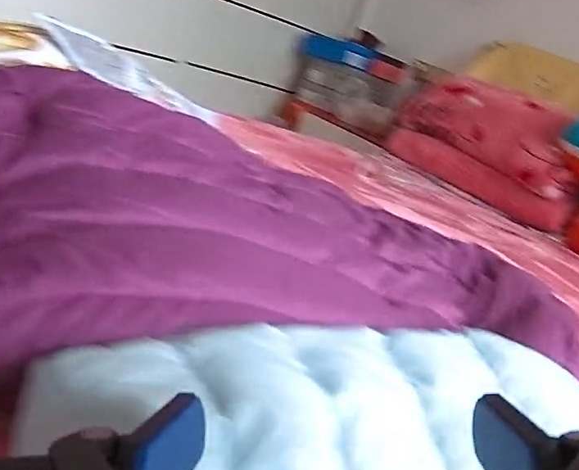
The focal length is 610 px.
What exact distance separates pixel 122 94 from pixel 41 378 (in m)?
0.260

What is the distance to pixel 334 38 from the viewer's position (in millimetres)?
2518

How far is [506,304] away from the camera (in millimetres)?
370

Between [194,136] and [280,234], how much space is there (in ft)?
0.409

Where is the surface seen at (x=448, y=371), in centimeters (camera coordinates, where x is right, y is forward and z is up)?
(6.9, 25.7, -6.0)

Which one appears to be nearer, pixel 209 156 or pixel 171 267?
pixel 171 267

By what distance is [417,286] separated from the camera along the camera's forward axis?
354 millimetres

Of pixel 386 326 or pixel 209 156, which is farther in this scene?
pixel 209 156

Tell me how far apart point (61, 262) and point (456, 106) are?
1.587 meters

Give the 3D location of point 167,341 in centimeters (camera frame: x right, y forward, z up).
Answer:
(-4.7, 23.1, -4.1)

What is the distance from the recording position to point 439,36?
2346 mm

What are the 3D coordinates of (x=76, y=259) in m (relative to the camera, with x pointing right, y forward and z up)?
(-0.087, 0.239, -0.009)

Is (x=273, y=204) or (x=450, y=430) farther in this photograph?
(x=273, y=204)

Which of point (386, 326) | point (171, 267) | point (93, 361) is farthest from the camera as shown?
point (386, 326)

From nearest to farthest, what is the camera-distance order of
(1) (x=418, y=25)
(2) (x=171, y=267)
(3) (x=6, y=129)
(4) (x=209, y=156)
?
(2) (x=171, y=267) → (3) (x=6, y=129) → (4) (x=209, y=156) → (1) (x=418, y=25)

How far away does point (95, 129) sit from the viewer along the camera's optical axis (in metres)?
0.352

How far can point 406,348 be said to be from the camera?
10.59 inches

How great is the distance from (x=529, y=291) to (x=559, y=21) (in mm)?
1955

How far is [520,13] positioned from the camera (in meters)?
2.083

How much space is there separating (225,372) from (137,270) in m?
0.063

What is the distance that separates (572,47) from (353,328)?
2028mm

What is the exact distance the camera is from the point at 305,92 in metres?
2.524

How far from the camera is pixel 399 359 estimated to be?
259 millimetres
